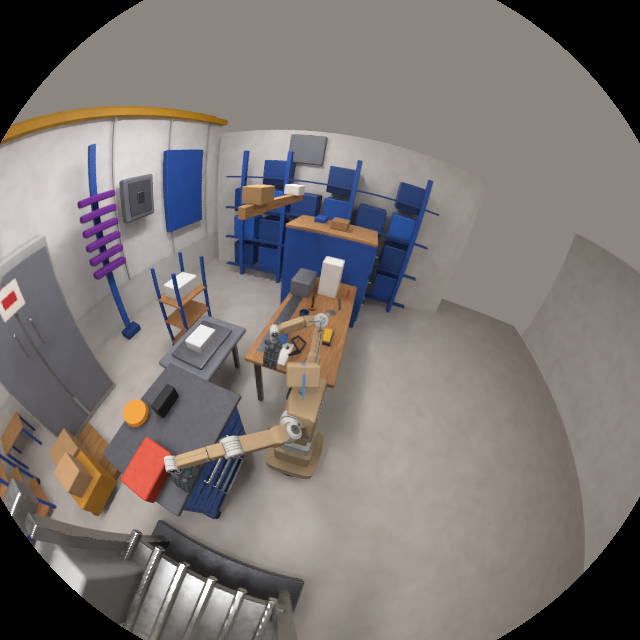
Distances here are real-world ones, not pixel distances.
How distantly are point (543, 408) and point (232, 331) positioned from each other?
601.6 centimetres

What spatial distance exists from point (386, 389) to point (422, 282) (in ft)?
8.568

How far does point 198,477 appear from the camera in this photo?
920 millimetres

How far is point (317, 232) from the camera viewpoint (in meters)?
2.940

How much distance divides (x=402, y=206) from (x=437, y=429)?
3491 mm

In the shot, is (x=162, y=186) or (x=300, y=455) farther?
(x=162, y=186)

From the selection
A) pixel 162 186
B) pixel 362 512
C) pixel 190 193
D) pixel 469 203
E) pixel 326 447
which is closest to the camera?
pixel 362 512

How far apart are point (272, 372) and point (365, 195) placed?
3450 mm

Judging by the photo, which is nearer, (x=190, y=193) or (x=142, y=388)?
(x=142, y=388)

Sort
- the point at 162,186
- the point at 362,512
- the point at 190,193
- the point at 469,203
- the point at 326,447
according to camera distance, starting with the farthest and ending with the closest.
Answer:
the point at 190,193, the point at 469,203, the point at 162,186, the point at 326,447, the point at 362,512

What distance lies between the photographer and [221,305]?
12.266ft

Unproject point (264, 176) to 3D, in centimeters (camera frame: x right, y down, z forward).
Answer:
(-103.3, -267.1, 341.2)

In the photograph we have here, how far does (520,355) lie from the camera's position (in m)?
3.978

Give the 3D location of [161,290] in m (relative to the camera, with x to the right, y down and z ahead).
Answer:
(-3.231, -0.601, 3.659)

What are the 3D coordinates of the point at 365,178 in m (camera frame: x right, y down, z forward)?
(0.834, -2.594, 3.406)

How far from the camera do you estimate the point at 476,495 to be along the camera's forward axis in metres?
1.593

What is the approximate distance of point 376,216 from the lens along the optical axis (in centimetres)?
344.9

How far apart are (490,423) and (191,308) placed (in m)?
4.832

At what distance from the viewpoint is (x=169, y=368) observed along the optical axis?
144.4 cm

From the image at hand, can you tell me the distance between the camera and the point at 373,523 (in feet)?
4.779

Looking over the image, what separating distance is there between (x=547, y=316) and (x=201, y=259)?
7851 mm

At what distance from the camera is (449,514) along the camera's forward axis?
4.787 ft

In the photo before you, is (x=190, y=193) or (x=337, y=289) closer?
(x=337, y=289)
